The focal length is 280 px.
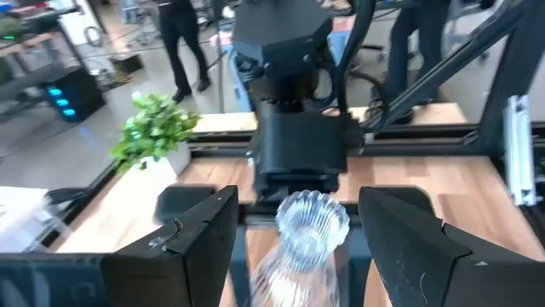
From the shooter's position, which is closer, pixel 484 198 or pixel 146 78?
pixel 484 198

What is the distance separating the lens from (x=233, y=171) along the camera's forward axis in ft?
1.820

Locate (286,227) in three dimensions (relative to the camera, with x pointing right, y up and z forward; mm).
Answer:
(7, -41, 158)

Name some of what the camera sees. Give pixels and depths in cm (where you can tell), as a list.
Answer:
- table [220,182]
- holder [311,226]: 16.0 cm

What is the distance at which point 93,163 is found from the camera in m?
2.353

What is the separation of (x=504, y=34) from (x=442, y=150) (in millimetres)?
195

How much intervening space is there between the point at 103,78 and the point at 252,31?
14.322 ft

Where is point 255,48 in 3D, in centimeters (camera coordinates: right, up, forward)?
(-1.1, 6.7, 17.1)

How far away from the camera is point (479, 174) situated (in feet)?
1.452

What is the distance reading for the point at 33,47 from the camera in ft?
10.134

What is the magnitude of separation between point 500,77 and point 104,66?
4.576 m

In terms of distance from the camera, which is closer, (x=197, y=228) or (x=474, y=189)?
(x=197, y=228)

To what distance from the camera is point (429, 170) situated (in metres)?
0.470

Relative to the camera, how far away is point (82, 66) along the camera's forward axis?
3.065 m

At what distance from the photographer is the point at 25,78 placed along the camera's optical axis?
9.586 feet

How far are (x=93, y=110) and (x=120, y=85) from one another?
735mm

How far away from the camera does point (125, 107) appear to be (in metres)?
3.176

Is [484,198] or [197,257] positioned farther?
[484,198]
